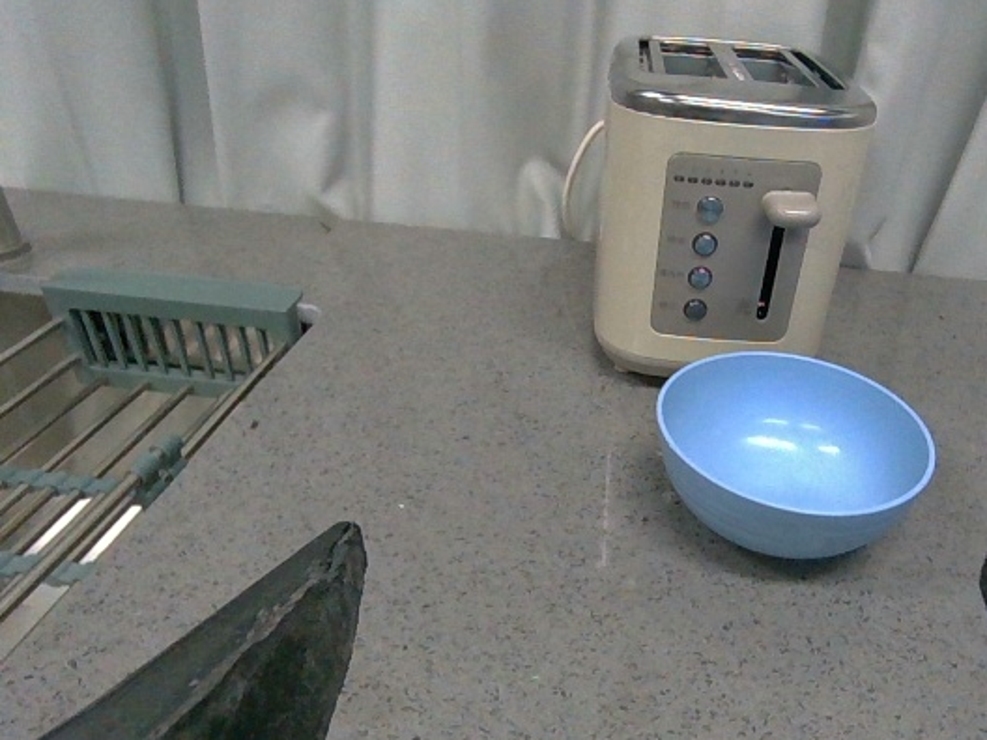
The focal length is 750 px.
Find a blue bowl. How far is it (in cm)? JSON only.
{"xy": [797, 455], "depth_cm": 42.3}
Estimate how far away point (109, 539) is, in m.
0.393
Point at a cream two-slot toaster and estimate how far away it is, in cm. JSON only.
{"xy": [733, 234], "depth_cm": 42.4}
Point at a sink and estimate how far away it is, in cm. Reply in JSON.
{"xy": [45, 512], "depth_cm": 48.1}
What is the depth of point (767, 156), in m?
0.400
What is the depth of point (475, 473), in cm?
41.0
